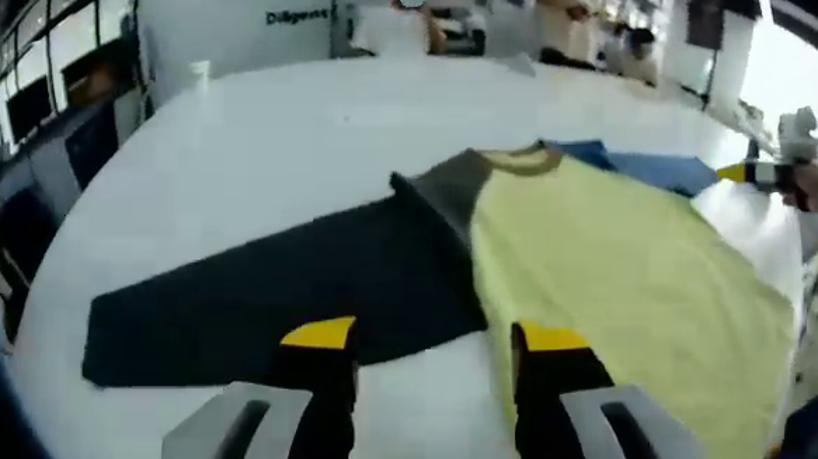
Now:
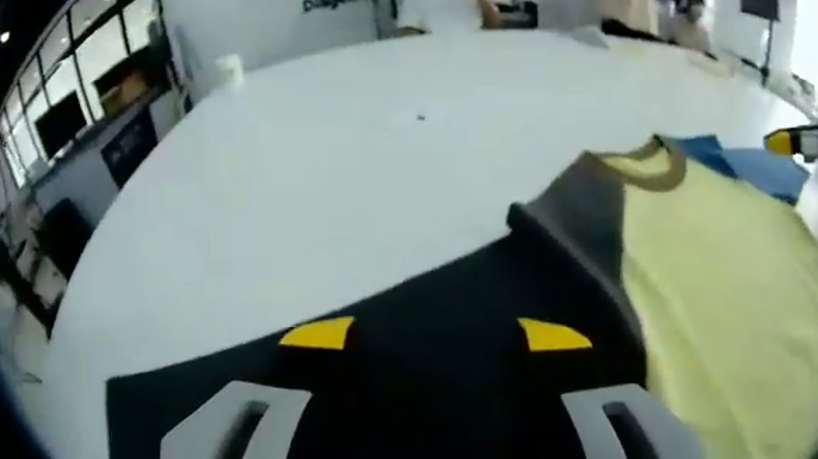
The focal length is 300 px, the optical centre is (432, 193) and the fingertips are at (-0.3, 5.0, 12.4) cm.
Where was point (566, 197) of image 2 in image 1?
[441, 175]
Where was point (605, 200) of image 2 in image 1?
[473, 178]
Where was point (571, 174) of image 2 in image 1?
[451, 162]
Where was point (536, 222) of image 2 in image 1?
[412, 187]
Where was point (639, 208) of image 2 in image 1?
[500, 185]
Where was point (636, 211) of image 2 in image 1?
[497, 186]
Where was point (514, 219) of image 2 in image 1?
[395, 184]
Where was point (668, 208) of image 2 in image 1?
[531, 187]
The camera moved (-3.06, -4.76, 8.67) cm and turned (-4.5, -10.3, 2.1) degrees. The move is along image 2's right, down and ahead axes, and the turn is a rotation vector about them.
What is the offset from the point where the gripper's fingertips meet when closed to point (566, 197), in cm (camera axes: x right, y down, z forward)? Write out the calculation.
Match in image 1: (441, 175)
Lens distortion: too large to triangulate
Depth ≈ 20.9 cm
Right of the camera ≈ 10.0 cm
Down from the camera ≈ 0.3 cm
Offset = (right, down, depth) − fingertips = (10.0, 0.3, 20.9) − (-0.3, 5.0, 12.4) = (10.3, -4.7, 8.5) cm
If I closed now, would that point be between the fingertips? no
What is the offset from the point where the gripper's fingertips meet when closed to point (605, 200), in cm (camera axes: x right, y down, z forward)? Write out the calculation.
Match in image 1: (473, 178)
Lens distortion: too large to triangulate
Depth ≈ 20.7 cm
Right of the camera ≈ 13.6 cm
Down from the camera ≈ 0.5 cm
Offset = (right, down, depth) − fingertips = (13.6, 0.5, 20.7) − (-0.3, 5.0, 12.4) = (13.9, -4.5, 8.3) cm
If I closed now, would that point be between the fingertips? no
